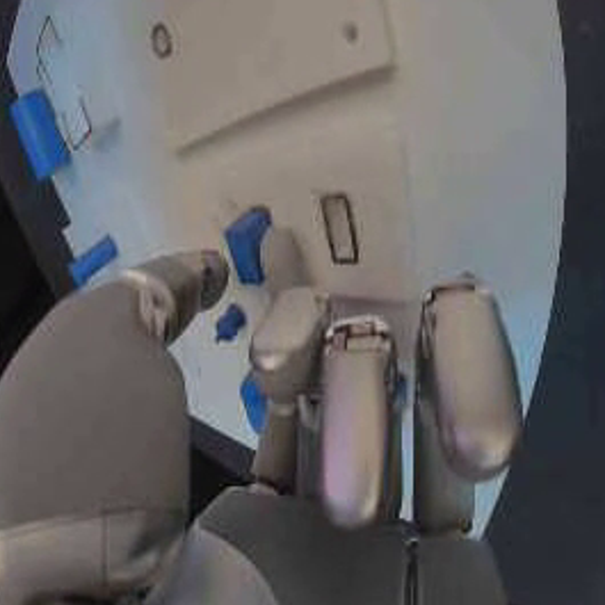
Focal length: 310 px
<question>Along the viewing direction, how far away is the small blue block at (245, 243)? Answer in inches. Just the number.</question>
<answer>4.7</answer>
